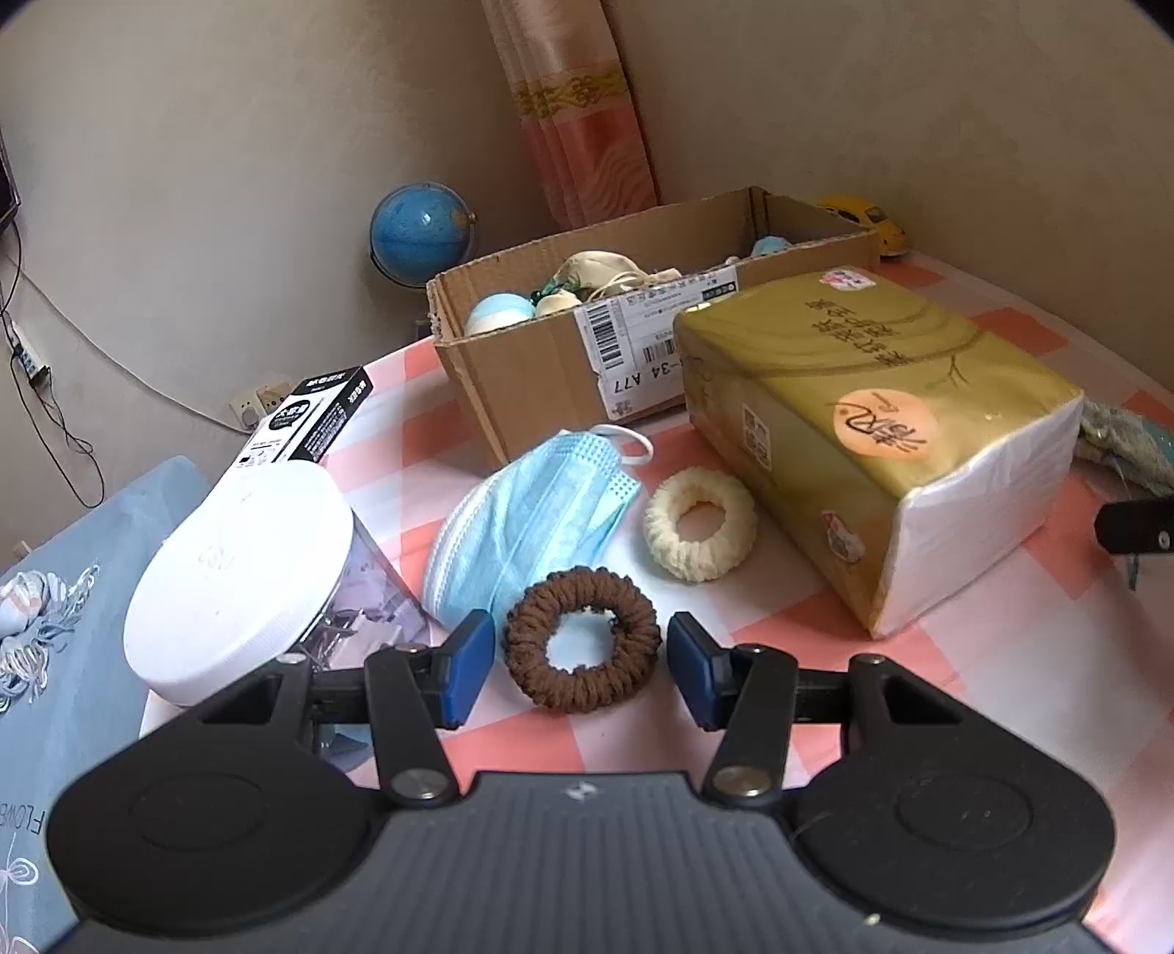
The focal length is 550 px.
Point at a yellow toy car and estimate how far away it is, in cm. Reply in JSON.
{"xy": [858, 210], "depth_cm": 34.6}
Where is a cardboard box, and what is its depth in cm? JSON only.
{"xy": [552, 372], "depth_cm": 22.9}
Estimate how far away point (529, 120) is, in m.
0.748
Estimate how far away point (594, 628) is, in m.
0.172
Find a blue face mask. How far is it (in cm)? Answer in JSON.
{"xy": [548, 511], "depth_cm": 18.0}
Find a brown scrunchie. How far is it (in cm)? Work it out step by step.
Location: (580, 588)
Endpoints: (506, 658), (656, 621)
Size in the image = √((656 − 506)² + (658 − 621)²) = 154 px
Physical size ≈ 4.6 cm
Depth = focal length × physical size / size in the image = 550 × 4.6 / 154 = 16.4 cm
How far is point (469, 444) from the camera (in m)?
0.292
